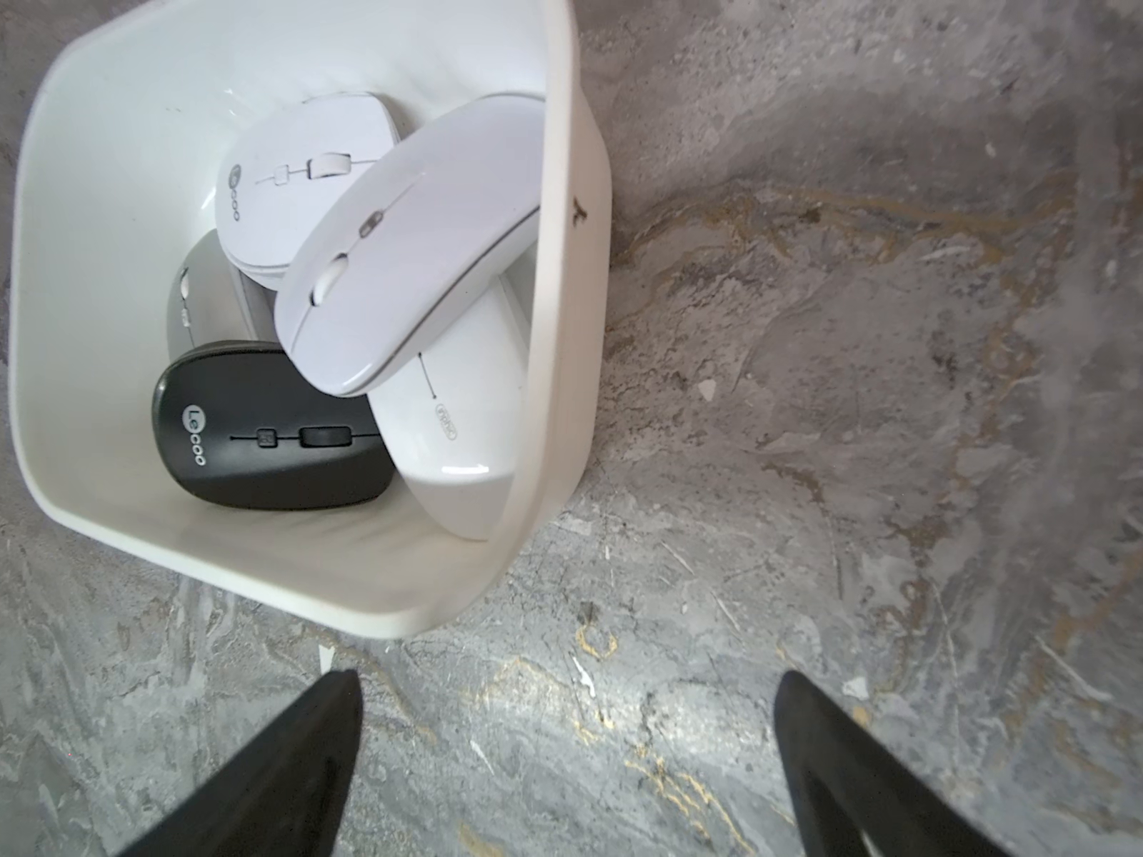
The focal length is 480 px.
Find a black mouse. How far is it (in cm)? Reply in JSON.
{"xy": [263, 441], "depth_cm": 17.2}
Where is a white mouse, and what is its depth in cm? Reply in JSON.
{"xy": [301, 156], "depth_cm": 17.6}
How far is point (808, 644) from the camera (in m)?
0.137
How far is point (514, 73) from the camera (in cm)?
14.8
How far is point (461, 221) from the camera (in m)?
0.130
